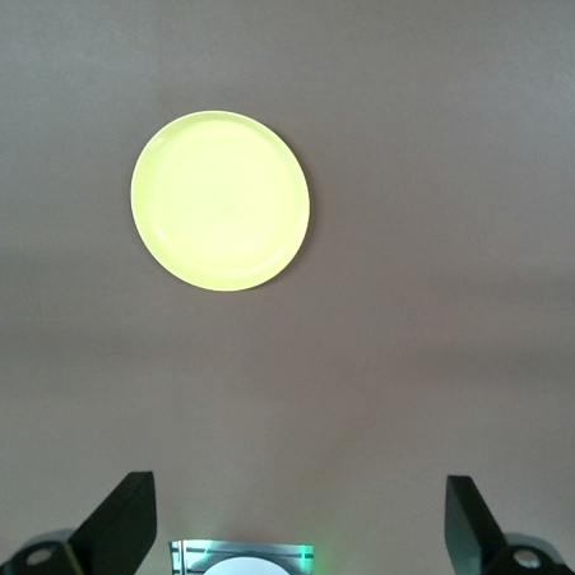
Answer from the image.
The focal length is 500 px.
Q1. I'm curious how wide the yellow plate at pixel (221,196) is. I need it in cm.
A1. 18.6

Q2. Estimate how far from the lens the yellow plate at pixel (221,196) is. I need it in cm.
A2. 52.4

